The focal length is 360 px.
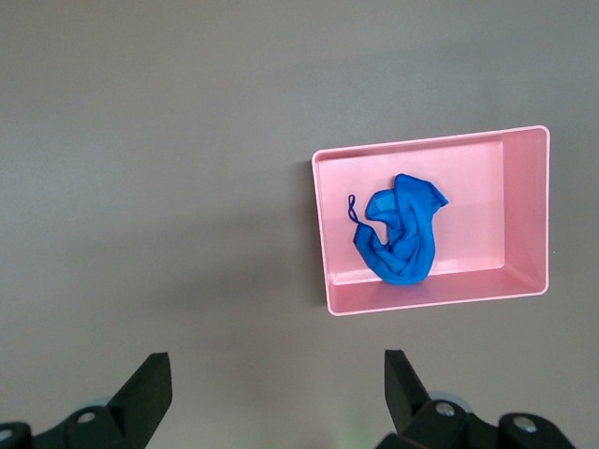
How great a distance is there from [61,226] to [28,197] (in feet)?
0.23

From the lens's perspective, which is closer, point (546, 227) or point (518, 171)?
point (546, 227)

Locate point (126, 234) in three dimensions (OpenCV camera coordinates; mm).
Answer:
(-300, 14, 620)

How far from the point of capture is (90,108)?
0.58 m

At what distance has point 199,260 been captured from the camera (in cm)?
62.5

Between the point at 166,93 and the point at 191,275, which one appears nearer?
the point at 166,93

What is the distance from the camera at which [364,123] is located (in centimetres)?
58.0

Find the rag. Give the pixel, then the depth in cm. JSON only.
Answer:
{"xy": [401, 239], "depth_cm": 58.0}

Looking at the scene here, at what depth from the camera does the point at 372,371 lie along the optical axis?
0.66 m

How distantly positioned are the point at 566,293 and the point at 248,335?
0.56 metres

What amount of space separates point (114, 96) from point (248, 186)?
258 mm

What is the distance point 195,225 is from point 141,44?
0.30 meters

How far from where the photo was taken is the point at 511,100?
0.57 metres

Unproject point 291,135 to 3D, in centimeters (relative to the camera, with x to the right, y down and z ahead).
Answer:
(-1.6, -14.7, 58.5)

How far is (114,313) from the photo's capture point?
2.122 feet

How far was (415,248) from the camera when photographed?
580 millimetres

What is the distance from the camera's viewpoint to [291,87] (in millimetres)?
571

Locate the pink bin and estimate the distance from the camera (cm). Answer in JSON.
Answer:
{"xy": [524, 206], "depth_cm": 54.9}

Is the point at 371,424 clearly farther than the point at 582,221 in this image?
Yes
